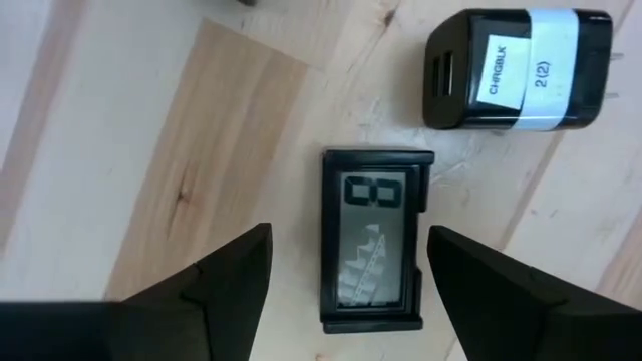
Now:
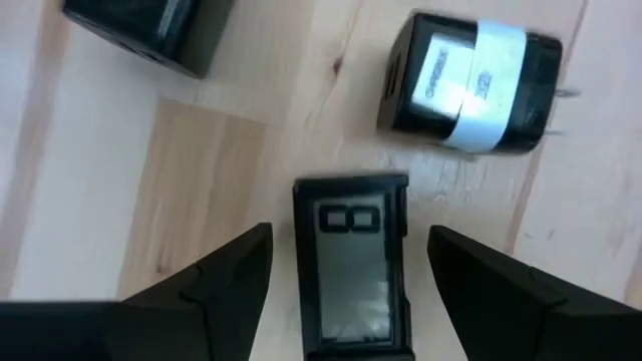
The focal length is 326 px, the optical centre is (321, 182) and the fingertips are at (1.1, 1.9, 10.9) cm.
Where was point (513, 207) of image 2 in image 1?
[526, 183]
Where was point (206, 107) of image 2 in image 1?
[250, 37]
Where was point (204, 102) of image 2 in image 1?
[250, 30]
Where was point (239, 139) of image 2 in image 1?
[278, 76]
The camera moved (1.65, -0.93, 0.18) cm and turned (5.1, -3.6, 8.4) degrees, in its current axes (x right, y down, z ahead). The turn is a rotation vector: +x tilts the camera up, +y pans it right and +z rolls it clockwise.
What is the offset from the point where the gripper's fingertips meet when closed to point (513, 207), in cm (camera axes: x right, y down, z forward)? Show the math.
Same point in image 1: (526, 183)
Lens distortion: small
Corrected for the turn = (526, 183) rotated by (-5.1, 3.6, -8.4) degrees = (556, 180)
Disparity in x = 556 - 513 = 43 px
Pixels from centre = 556 - 321 = 235 px
Depth = (focal length * move right - pixels from centre * move ahead) / disparity = (326 * 1.65 - 235 * 0.18) / 43 = (537.9 - 42.3) / 43 = 495.6 / 43 = 11.5 cm
Right of the camera = (x - centre x) * depth / focal length = (513 - 321) * 11.5 / 326 = 6.8 cm
Down from the camera = (y - centre y) * depth / focal length = (207 - 182) * 11.5 / 326 = 0.9 cm
Offset = (right, down, depth) - fingertips = (6.8, 0.9, 11.5) - (1.1, 1.9, 10.9) = (5.7, -1.0, 0.6) cm
Would closing now pinch that exact spot? no
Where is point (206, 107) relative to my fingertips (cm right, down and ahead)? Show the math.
Same point in image 1: (250, 37)
Lens distortion: small
Corrected for the turn = (250, 37) rotated by (-5.1, 3.6, -8.4) degrees = (256, 82)
Disparity in x = 256 - 206 = 50 px
Pixels from centre = 256 - 321 = -65 px
Depth = (focal length * move right - pixels from centre * move ahead) / disparity = (326 * 1.65 - (-65) * 0.18) / 50 = (537.9 - (-11.7)) / 50 = 549.6 / 50 = 11.0 cm
Right of the camera = (x - centre x) * depth / focal length = (206 - 321) * 11.0 / 326 = -3.9 cm
Down from the camera = (y - centre y) * depth / focal length = (107 - 182) * 11.0 / 326 = -2.5 cm
Offset = (right, down, depth) - fingertips = (-3.9, -2.5, 11.0) - (1.1, 1.9, 10.9) = (-5.0, -4.4, 0.1) cm
Would closing now pinch that exact spot? no
